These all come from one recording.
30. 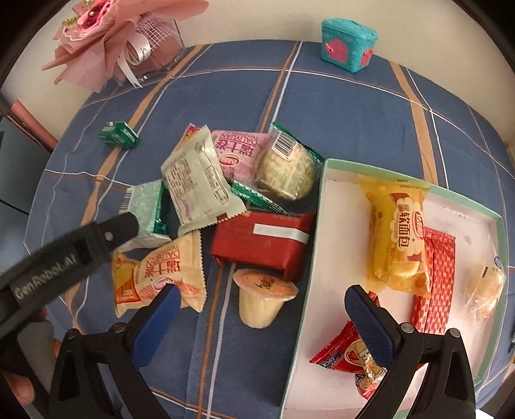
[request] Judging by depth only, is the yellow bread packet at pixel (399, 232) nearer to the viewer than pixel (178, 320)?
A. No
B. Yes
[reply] B
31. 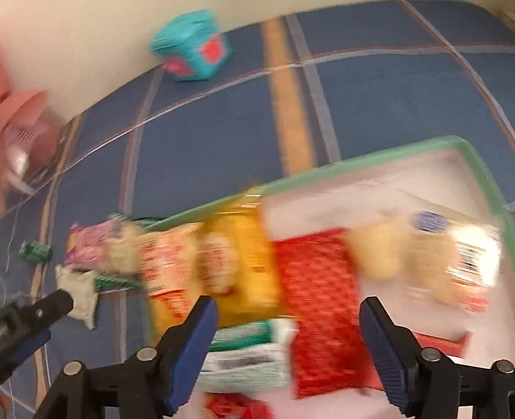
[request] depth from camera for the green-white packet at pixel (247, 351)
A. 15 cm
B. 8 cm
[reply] A
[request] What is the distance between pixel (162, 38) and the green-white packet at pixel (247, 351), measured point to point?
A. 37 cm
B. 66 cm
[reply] A
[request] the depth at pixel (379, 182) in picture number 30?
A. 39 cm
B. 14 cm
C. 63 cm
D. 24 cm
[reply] B
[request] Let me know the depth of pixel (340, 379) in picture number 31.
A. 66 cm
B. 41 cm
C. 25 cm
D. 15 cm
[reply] D
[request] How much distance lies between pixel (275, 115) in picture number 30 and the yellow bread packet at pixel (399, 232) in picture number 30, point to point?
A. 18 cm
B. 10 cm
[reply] A
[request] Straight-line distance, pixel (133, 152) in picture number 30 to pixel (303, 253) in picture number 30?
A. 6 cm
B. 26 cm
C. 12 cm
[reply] B
